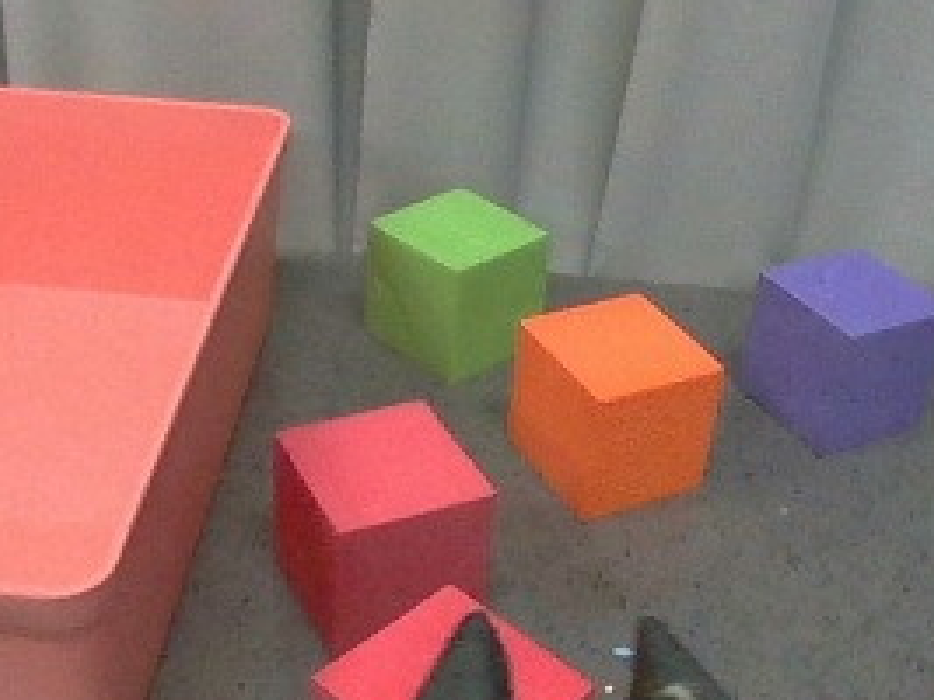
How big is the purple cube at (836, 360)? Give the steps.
Actual size ≈ 9.2 cm
Edge pixels: (812, 444), (868, 253)
Size in pixels = √((868 - 812)² + (444 - 253)²) = 199 px
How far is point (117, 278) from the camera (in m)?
0.677
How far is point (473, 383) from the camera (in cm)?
64.3
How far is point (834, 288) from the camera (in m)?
0.606
